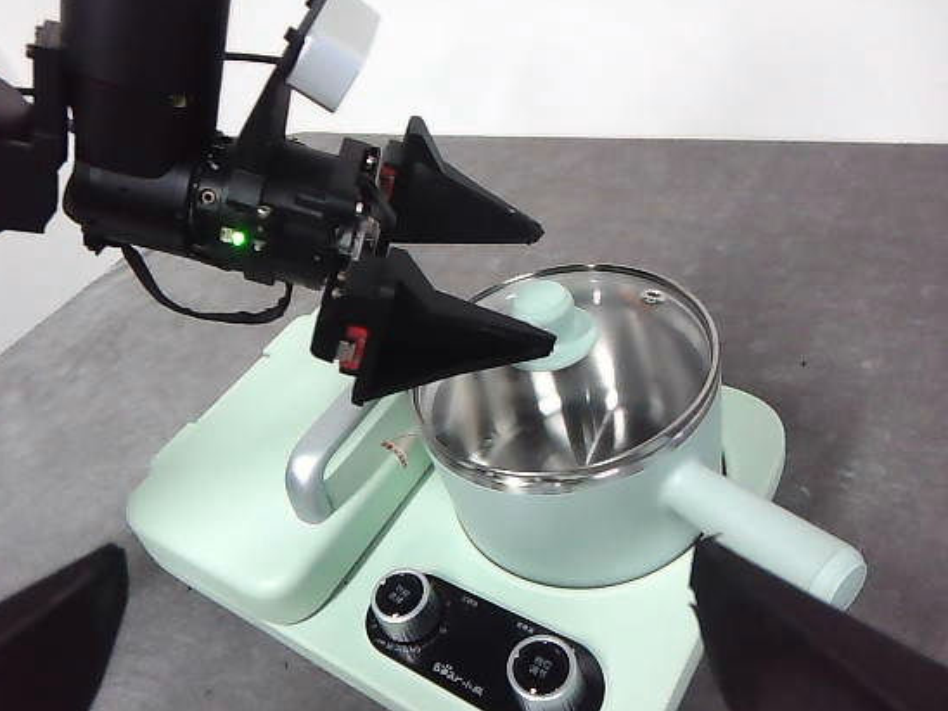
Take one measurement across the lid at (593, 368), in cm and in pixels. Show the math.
Actual size ≈ 15.1 cm
Opposite edges: (419, 417), (715, 335)
Apparent size = sqrt((715 - 419)^2 + (417 - 335)^2) = 307 px
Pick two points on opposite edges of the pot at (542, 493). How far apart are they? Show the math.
Actual size ≈ 14.0 cm
Opposite edges: (490, 558), (720, 413)
Apparent size = sqrt((720 - 490)^2 + (558 - 413)^2) = 272 px
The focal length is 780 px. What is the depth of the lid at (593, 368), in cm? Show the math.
Distance from the camera = focal length * actual size / apparent size = 780 * 15.1 / 307 = 38.4 cm
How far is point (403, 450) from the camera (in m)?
0.479
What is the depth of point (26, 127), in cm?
30.5
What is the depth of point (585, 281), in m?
0.426
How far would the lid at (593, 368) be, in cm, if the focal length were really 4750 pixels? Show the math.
Distance from the camera = focal length * actual size / apparent size = 4750 * 15.1 / 307 = 233.6 cm
